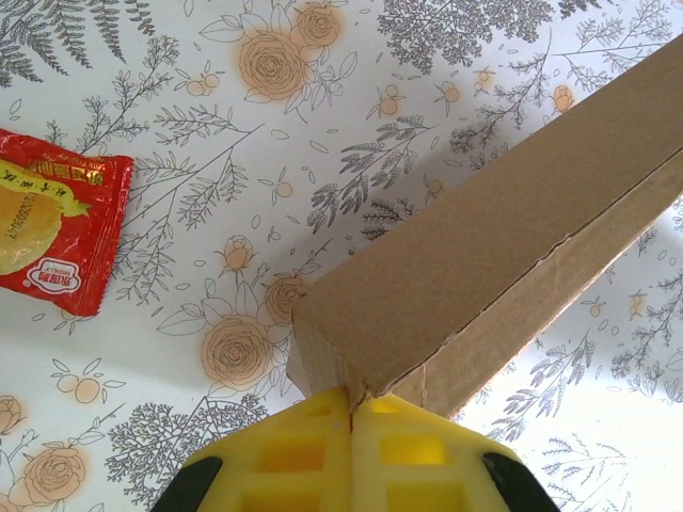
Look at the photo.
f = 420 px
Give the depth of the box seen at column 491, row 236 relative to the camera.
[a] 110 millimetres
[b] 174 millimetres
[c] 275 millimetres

[a]

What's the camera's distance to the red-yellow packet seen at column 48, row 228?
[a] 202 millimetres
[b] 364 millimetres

[a]

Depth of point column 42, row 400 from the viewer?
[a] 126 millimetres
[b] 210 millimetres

[b]

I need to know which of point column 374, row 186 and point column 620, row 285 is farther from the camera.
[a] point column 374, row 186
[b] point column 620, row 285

[b]

